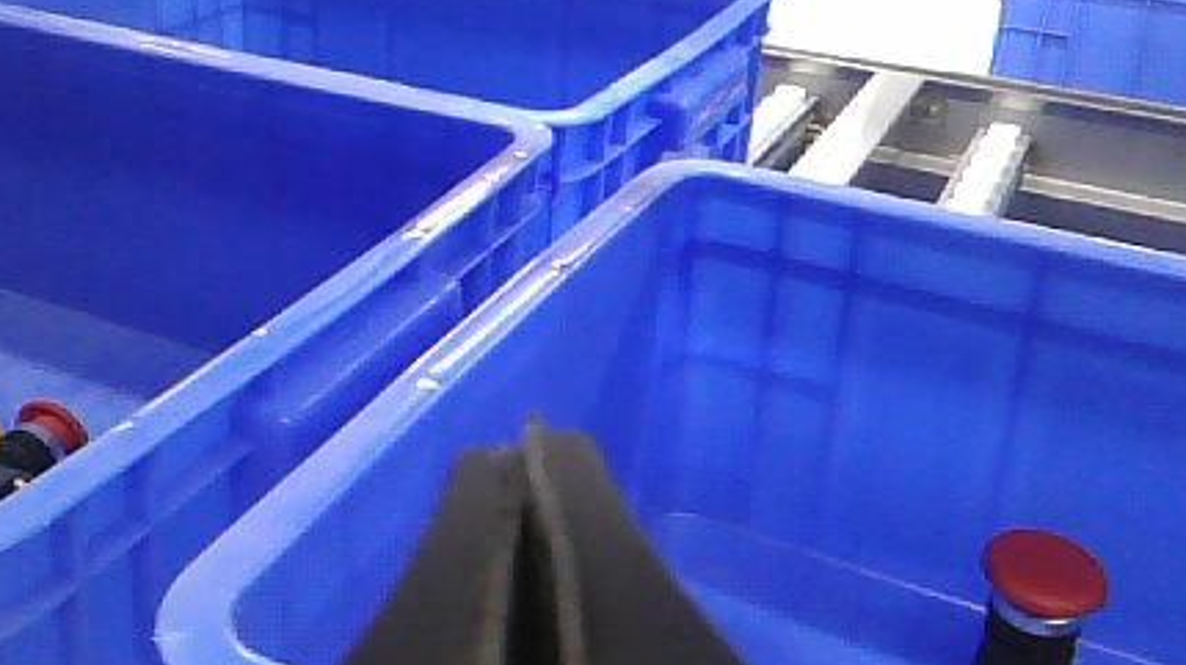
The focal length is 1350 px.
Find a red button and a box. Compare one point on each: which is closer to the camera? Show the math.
Red button: at (1038, 569), depth ≈ 44.5 cm
Box: at (627, 17), depth ≈ 88.3 cm
Compare the depths: 44.5 < 88.3
Closer to the camera: red button
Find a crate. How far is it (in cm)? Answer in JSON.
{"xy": [205, 246], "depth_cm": 66.4}
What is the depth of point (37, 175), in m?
0.699
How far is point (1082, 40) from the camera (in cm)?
148.2
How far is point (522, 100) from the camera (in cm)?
93.6
